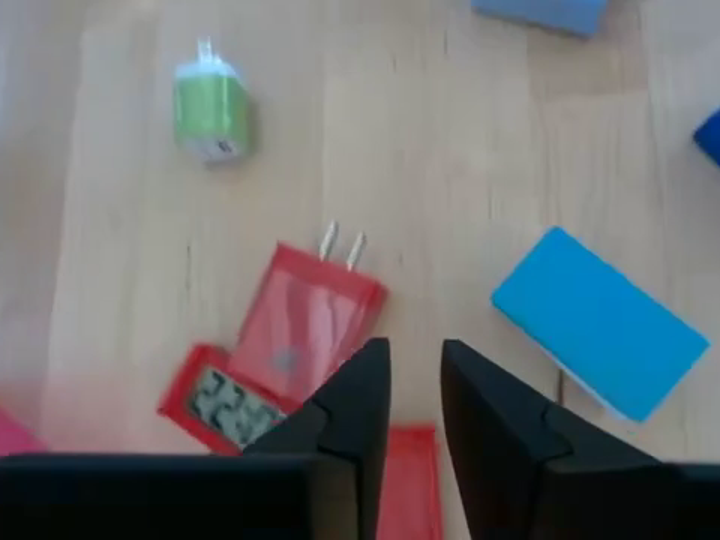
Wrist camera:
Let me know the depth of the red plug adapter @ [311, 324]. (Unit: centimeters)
It's roughly 18.6 centimeters from the lens.

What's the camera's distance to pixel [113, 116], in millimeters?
It's roughly 255 millimeters from the lens.

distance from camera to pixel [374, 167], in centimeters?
About 22.1 centimeters from the camera.

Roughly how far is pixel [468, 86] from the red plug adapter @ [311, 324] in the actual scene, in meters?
The distance is about 0.128 meters.

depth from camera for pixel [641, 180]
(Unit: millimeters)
That's 196 millimeters.

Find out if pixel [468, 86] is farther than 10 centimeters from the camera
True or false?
true

